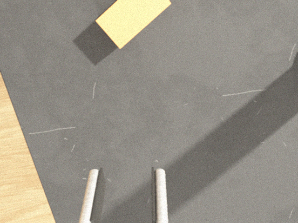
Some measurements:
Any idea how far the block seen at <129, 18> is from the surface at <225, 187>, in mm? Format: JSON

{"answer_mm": 277}

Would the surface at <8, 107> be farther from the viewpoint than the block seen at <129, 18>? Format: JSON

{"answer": true}

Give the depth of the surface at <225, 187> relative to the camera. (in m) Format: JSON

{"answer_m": 0.399}

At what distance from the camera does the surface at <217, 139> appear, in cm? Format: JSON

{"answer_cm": 37.2}

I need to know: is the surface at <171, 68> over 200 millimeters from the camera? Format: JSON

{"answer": true}

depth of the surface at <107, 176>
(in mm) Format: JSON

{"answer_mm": 375}

